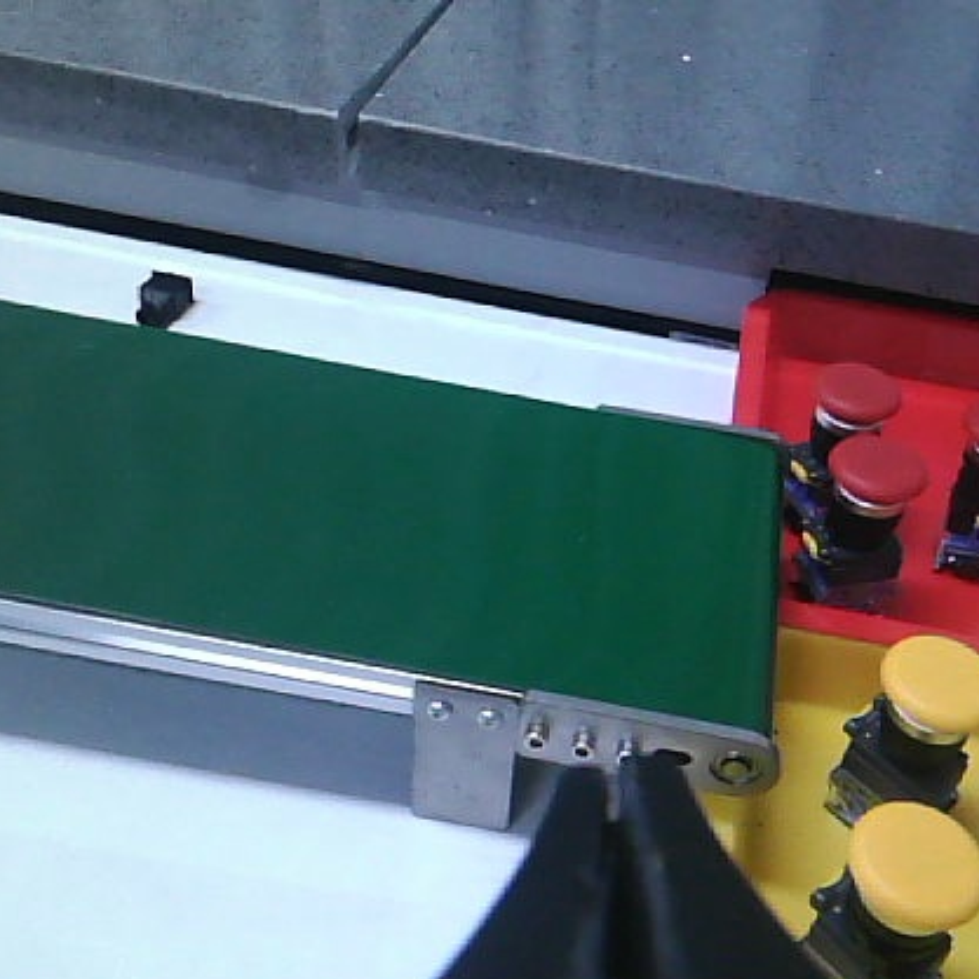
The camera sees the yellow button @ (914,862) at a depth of 31.1 cm.
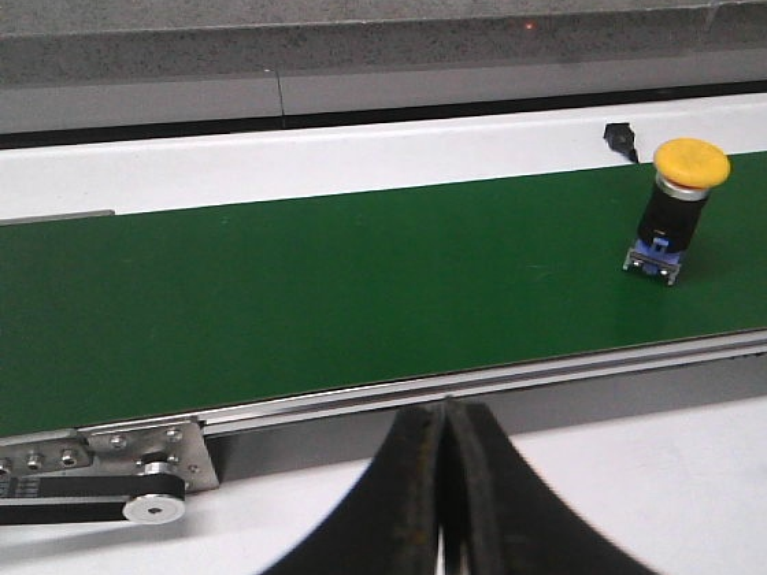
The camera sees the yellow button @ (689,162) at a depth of 33.9 cm.
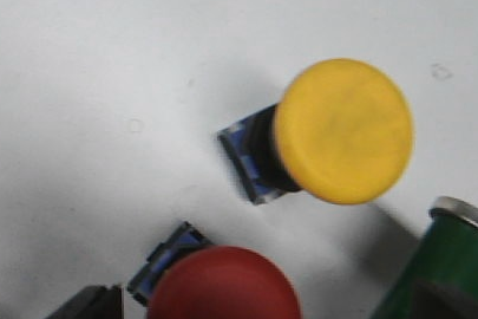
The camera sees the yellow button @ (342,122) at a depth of 15.0 cm.
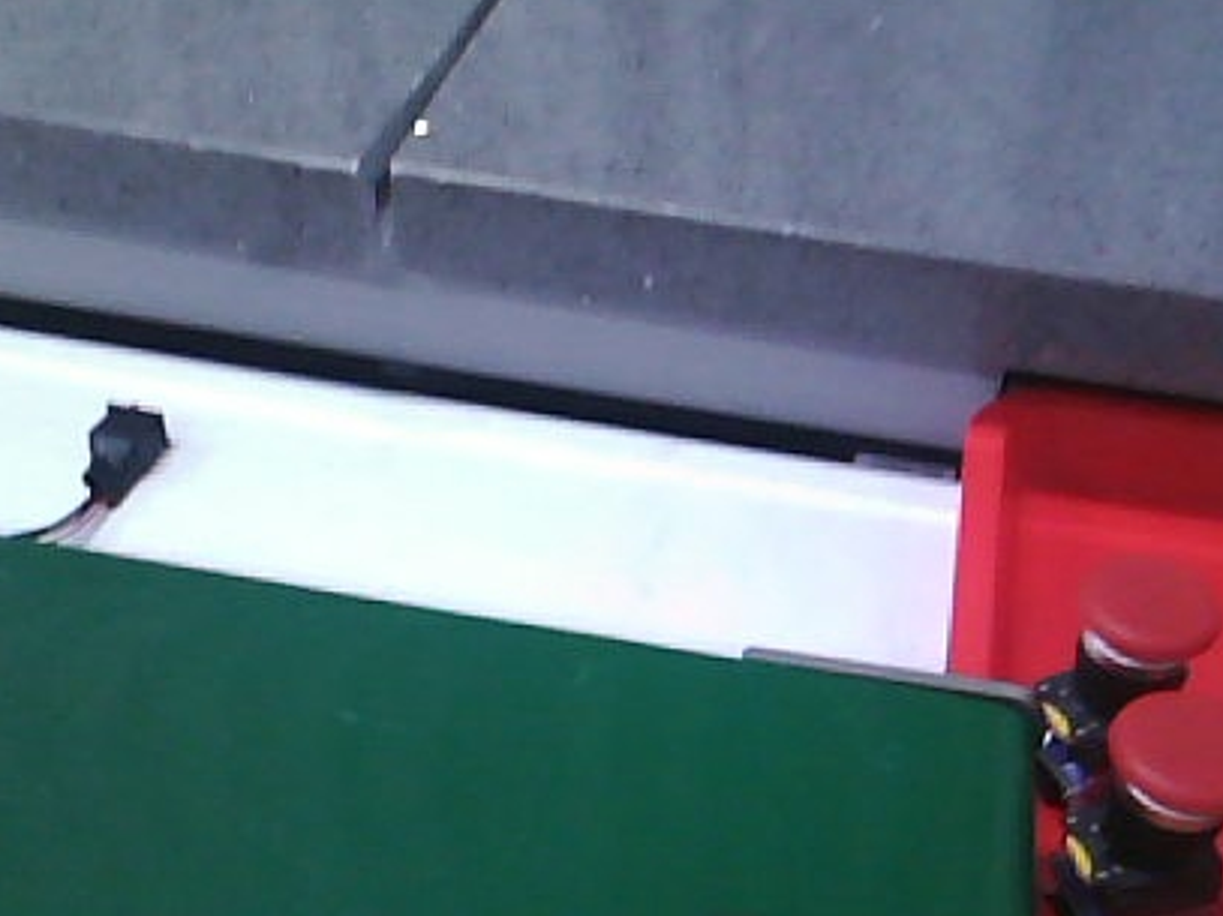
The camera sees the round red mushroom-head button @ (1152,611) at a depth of 39.3 cm.
